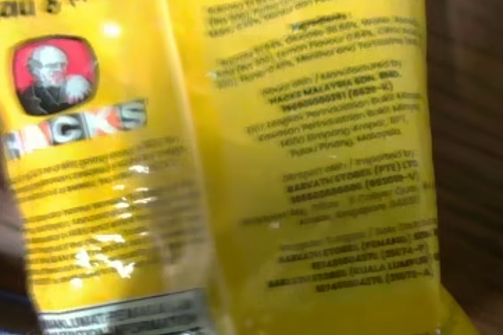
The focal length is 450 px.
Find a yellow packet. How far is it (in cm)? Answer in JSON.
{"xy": [203, 72], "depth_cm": 8.7}
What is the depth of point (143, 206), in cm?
8.9
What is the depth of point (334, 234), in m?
0.083
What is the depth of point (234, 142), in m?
0.086
